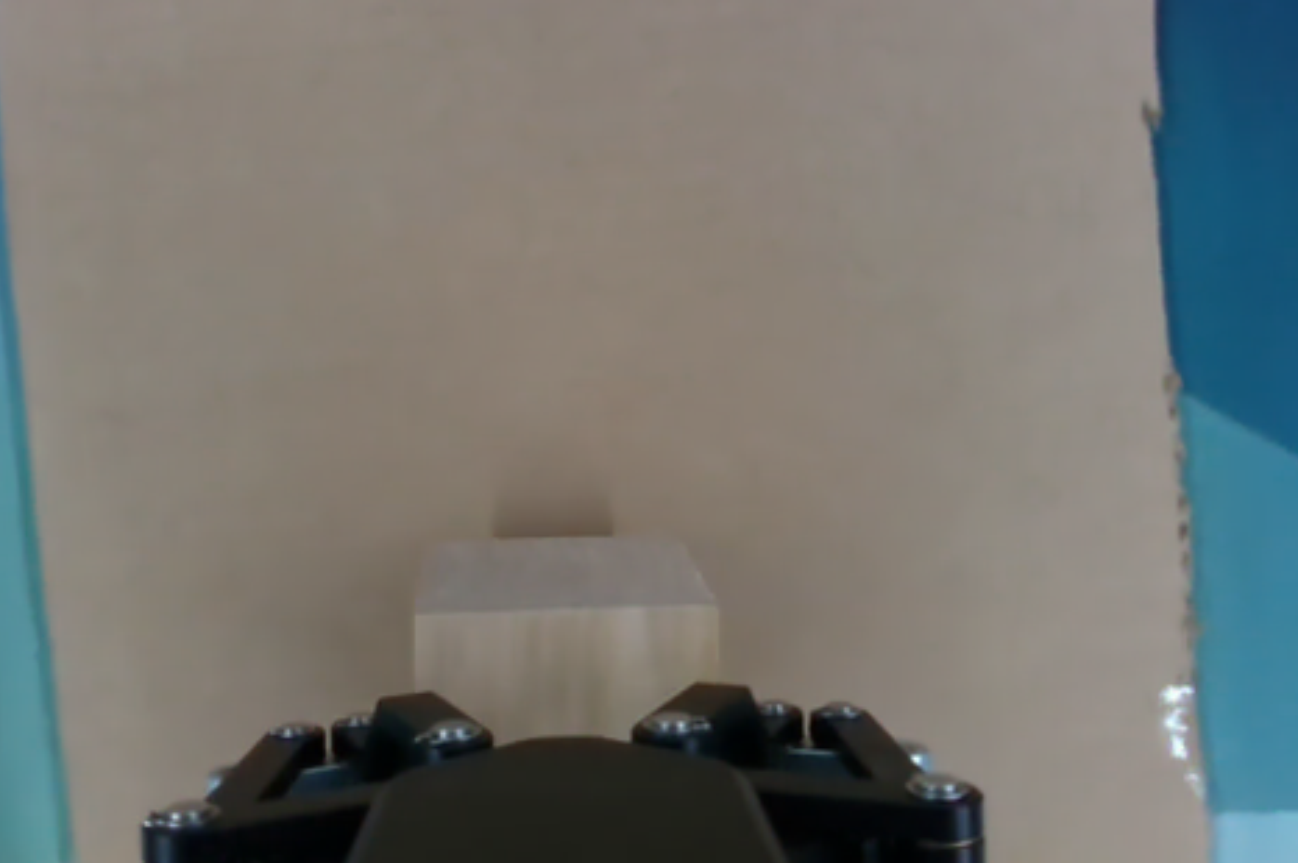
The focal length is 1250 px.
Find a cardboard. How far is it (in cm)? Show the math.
Position in the image: (580, 193)
Opposite edges: (26, 370), (1162, 370)
Apparent size = 1162 - 26 = 1136 px
Physical size: about 28.1 cm
Depth = focal length * physical size / apparent size = 1250 * 28.1 / 1136 = 30.9 cm
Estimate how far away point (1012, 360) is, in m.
0.32
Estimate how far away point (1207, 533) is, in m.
0.33
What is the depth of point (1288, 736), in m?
0.33
